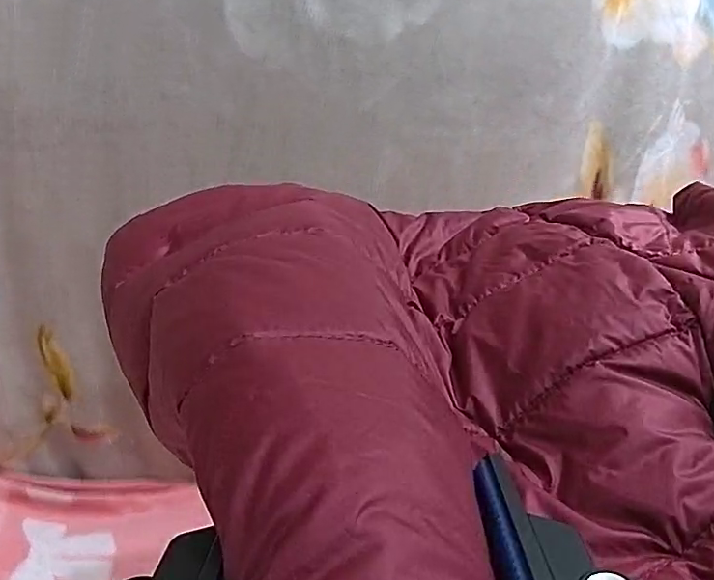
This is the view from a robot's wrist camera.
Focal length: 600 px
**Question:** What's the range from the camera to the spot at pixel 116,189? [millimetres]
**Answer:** 417 mm.

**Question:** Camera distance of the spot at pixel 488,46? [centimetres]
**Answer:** 45.4 cm.

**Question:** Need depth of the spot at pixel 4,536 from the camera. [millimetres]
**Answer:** 424 mm.

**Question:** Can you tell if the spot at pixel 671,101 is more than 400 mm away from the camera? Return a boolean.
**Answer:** True

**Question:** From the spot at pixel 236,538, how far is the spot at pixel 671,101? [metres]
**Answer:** 0.632 m.

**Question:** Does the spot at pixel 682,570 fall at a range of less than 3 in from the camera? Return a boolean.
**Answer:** False

